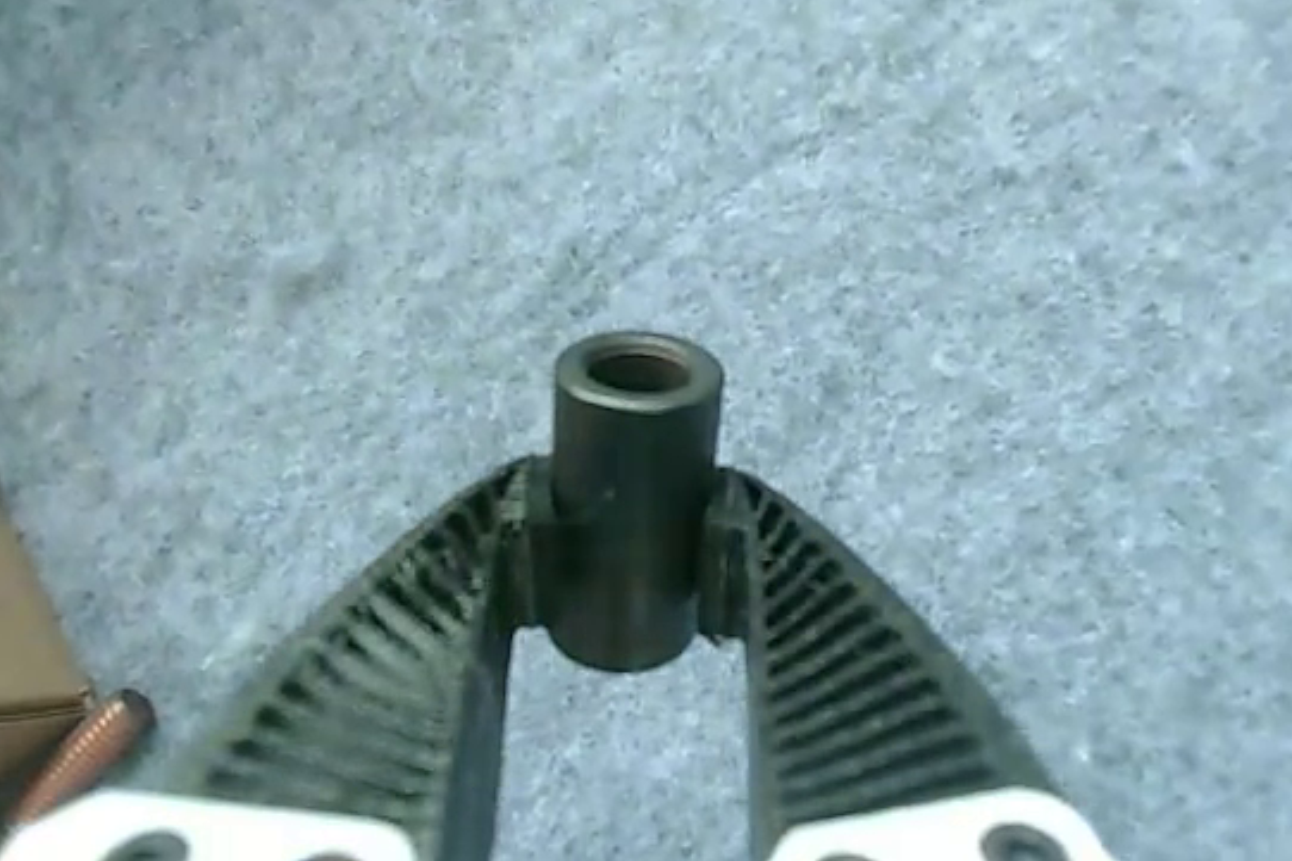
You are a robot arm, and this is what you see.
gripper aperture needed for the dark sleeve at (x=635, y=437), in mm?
16
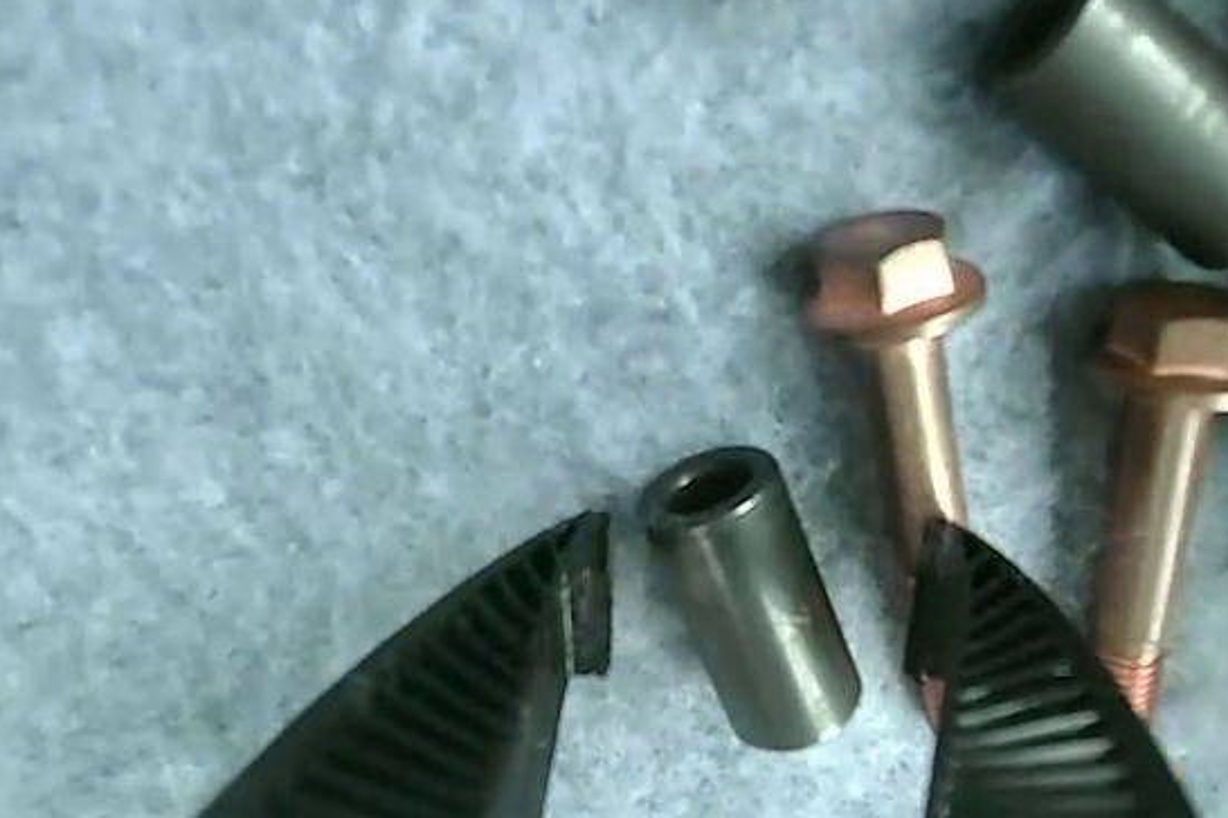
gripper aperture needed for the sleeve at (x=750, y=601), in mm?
16
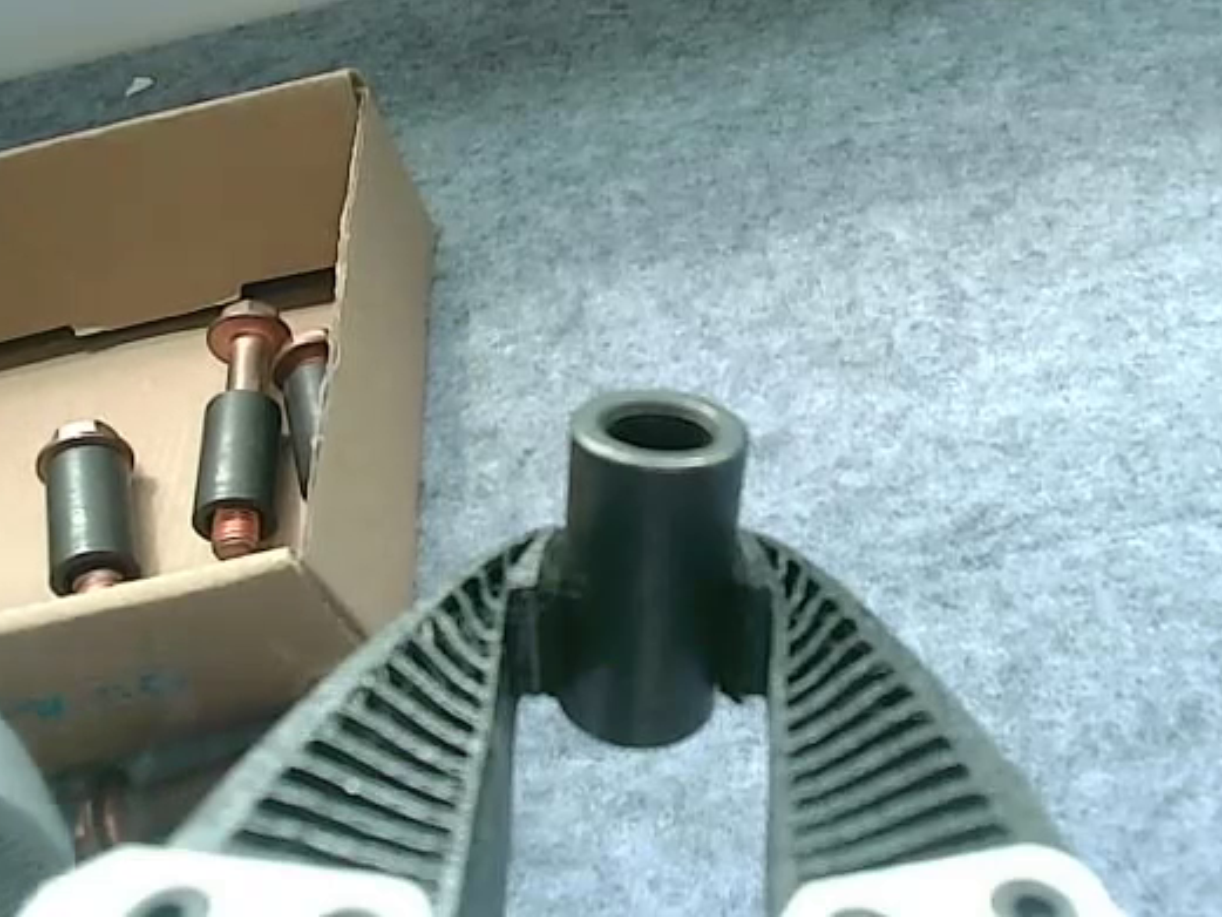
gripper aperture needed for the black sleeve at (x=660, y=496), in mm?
21
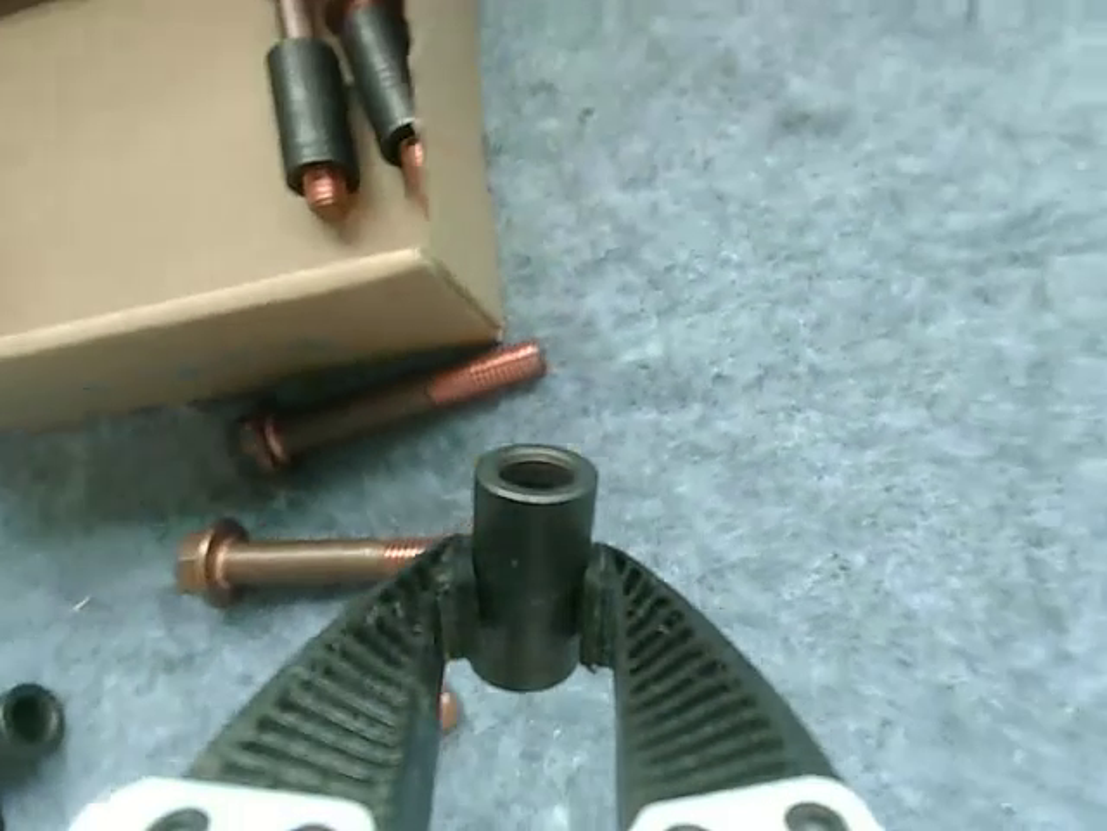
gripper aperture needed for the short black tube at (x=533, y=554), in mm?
17
